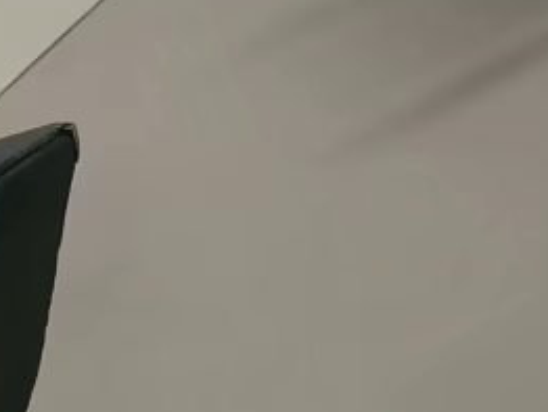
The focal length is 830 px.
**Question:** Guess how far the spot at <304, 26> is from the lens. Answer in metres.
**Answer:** Roughly 0.371 metres.

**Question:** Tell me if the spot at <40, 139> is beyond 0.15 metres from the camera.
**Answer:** no

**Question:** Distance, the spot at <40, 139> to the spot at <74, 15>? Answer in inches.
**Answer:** Approximately 13.6 inches.

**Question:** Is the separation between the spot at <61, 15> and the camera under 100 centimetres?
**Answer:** yes

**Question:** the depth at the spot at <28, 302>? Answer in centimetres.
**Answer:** Looks like 8.3 centimetres.

